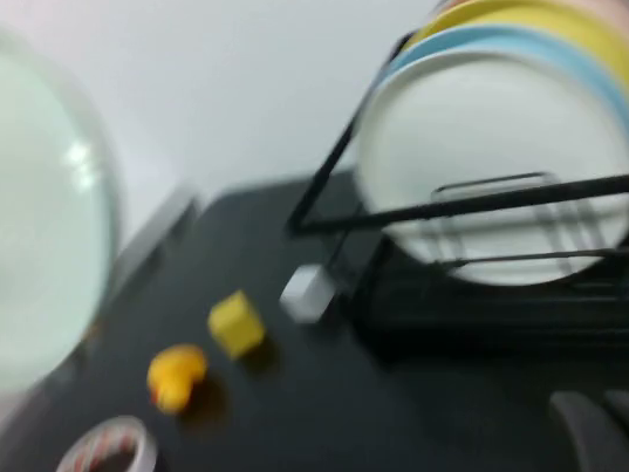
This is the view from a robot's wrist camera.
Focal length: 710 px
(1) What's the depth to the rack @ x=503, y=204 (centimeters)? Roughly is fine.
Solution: Close to 43 cm.
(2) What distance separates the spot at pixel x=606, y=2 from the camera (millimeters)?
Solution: Around 467 mm.
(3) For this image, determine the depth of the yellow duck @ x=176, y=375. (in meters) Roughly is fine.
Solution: Maybe 0.62 m.
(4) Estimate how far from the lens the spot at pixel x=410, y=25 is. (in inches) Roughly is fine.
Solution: The depth is 28 in.
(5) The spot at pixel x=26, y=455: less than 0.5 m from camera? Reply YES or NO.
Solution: NO.
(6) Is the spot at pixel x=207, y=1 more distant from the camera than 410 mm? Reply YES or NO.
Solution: YES.
